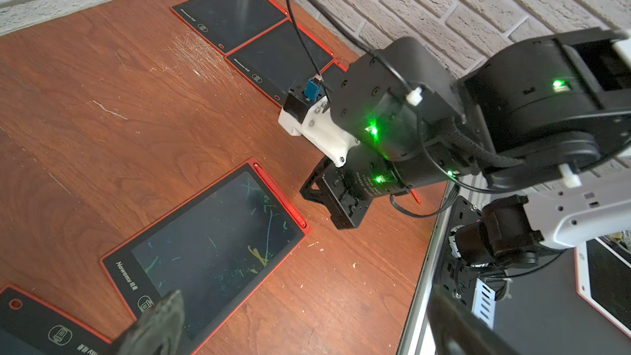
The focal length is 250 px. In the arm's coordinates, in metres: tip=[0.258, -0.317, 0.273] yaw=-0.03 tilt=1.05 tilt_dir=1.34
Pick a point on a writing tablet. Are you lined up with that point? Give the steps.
Writing tablet: at (216, 245)
Going straight down, the gripper lands at: (242, 310)
Error right in the image ≈ -0.043 m
Error up in the image ≈ 0.068 m
Image right, in the arm's axes = (cos(yaw), sin(yaw)) = (cos(-0.03), sin(-0.03)) = (1.000, -0.030)
Image up, in the arm's axes = (-sin(yaw), cos(yaw)) = (0.030, 1.000)
Move = error right × image right + error up × image up = -0.043 × (1.000, -0.030) + 0.068 × (0.030, 1.000) = (-0.041, 0.069) m
New position = tip + move = (0.258, -0.317) + (-0.041, 0.069) = (0.217, -0.248) m
Distance to move = √((-0.041)² + 0.069²) = 0.080 m
Lined up (within 0.02 m)? 0.080 ≥ 0.02, so no
